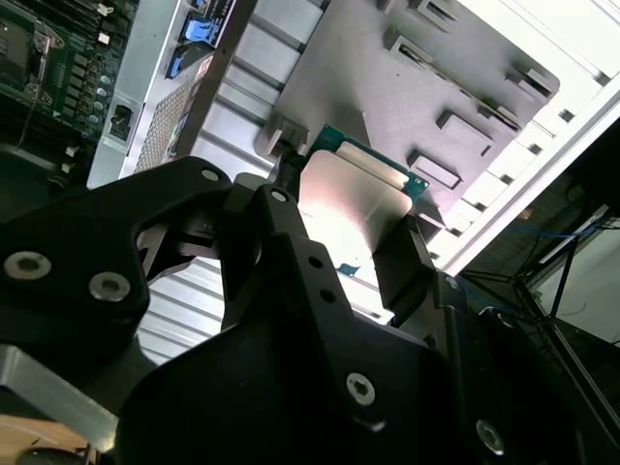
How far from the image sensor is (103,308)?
0.063 metres

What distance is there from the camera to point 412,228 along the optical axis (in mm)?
149

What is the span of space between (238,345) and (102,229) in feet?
0.119

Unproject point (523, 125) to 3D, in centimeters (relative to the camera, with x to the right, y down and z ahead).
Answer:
(19.5, -9.5, 34.5)

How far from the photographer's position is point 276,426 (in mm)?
62

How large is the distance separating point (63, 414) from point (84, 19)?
351 mm

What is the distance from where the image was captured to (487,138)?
36.5 cm

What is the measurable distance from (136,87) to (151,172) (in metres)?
0.124

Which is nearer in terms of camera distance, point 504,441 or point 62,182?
point 504,441

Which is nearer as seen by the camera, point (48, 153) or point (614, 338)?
point (48, 153)

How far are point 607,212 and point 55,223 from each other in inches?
52.44

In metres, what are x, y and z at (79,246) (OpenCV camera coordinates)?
(-0.043, 0.003, 0.071)

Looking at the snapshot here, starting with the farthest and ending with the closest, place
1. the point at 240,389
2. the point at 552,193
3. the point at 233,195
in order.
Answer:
the point at 552,193 > the point at 233,195 > the point at 240,389

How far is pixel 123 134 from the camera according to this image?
0.696 ft

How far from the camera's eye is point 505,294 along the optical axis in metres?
1.515

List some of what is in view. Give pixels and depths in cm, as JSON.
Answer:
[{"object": "cpu", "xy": [354, 203], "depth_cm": 15.3}]

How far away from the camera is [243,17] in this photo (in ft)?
1.043

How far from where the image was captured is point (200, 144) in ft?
1.283
